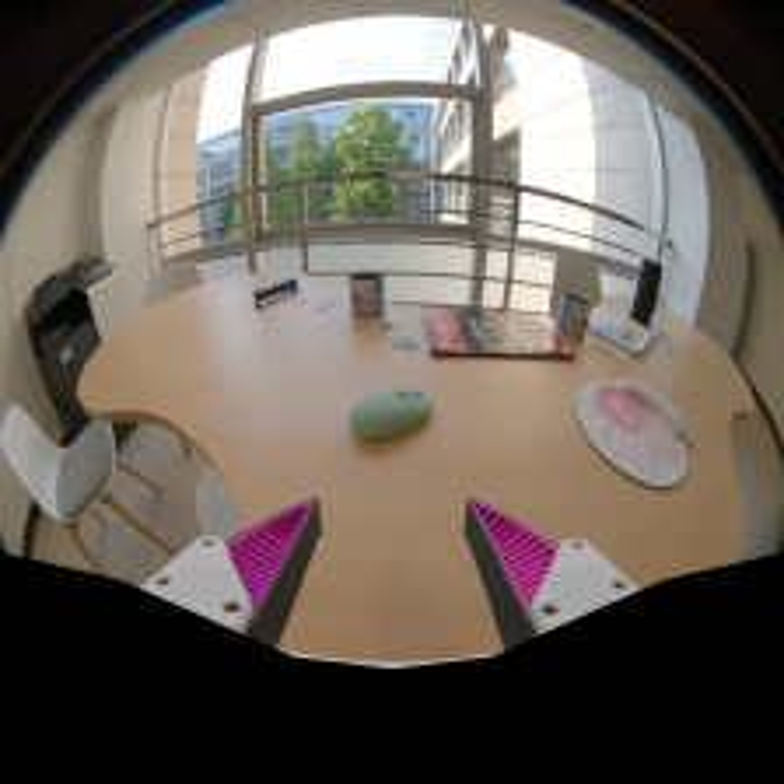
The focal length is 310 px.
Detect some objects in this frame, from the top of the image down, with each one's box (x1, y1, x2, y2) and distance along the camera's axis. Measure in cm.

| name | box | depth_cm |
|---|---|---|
| white chair | [550, 248, 602, 318] | 130.6 |
| white chair | [144, 262, 203, 458] | 117.2 |
| printed cup | [350, 273, 385, 318] | 57.0 |
| printed cup | [556, 294, 592, 336] | 52.8 |
| red and black magazine | [420, 304, 574, 360] | 55.6 |
| green computer mouse | [350, 388, 434, 441] | 33.4 |
| white chair | [196, 466, 245, 539] | 103.7 |

